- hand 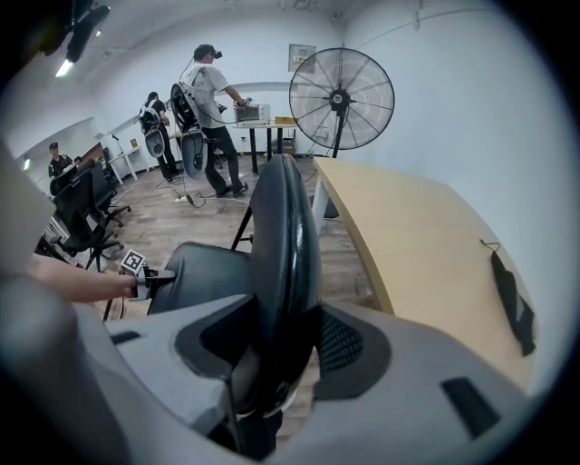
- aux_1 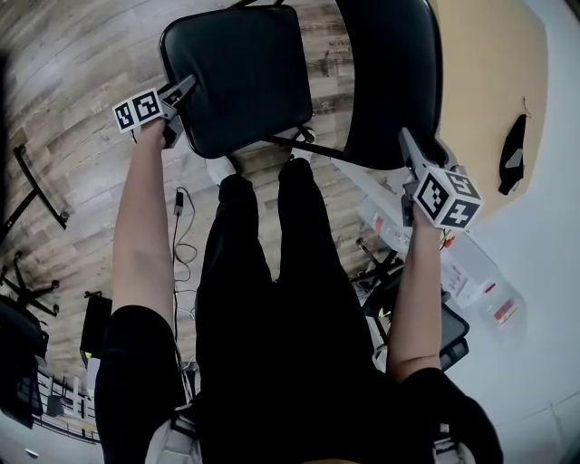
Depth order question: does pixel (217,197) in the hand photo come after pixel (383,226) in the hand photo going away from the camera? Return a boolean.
true
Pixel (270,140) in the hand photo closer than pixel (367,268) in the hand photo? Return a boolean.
false
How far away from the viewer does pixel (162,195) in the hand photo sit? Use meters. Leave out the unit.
1.76
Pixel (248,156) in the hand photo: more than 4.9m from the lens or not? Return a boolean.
false
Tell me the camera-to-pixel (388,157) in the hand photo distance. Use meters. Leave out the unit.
1.17
